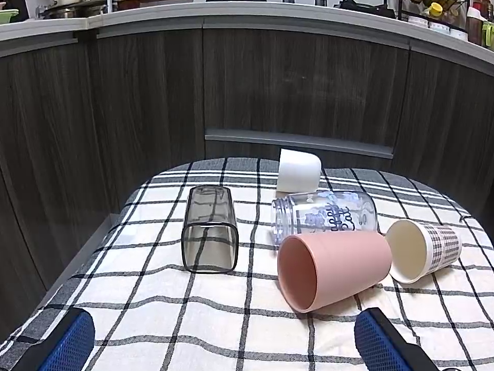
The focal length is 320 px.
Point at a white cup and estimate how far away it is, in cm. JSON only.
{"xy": [298, 170], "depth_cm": 45.8}
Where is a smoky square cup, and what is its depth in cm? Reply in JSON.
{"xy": [210, 237], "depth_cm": 38.6}
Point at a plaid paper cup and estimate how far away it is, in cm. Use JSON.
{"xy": [426, 250], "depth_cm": 28.6}
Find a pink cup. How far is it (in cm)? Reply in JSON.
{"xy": [334, 271], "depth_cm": 26.5}
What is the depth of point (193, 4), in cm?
70.9
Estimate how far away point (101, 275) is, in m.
0.337
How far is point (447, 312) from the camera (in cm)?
28.0
